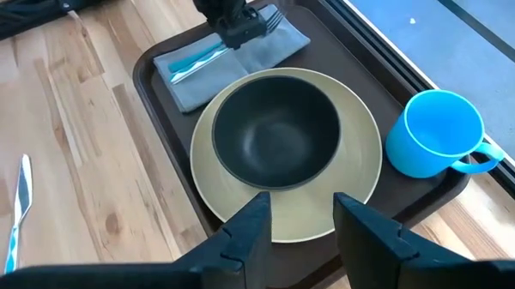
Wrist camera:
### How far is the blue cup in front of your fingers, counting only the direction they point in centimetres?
For the fingertips to be even with the blue cup, the arm must advance 26.0 cm.

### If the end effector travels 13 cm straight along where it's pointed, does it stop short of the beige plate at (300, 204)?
Yes.

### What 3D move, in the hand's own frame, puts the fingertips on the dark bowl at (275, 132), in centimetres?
The fingertips will meet the dark bowl at (275, 132) after a gripper-frame move of 1.8 cm left, 4.9 cm down and 27.5 cm forward.

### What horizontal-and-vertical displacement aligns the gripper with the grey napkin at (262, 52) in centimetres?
The end effector points straight at the grey napkin after shifting 4.2 cm left and 5.4 cm up.

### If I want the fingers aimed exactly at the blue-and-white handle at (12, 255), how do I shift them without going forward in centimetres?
The lateral and vertical move bringing the gripper in line with the blue-and-white handle at (12, 255) is 35.8 cm left and 19.1 cm down.

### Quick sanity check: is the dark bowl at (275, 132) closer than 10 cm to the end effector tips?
No.

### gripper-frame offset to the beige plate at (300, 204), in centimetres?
In the end effector's frame, the offset from the fingertips to the beige plate at (300, 204) is 1.5 cm right, 13.2 cm down and 22.4 cm forward.

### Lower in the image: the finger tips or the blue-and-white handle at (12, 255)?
The blue-and-white handle at (12, 255) is lower in the image.

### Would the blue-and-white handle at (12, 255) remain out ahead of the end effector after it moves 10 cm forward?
Yes.

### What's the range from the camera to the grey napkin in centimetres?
The range from the camera to the grey napkin is 46.5 cm.

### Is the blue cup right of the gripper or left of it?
In this image, the blue cup sits on the gripper's right.

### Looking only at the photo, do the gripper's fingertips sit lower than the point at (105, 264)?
No.

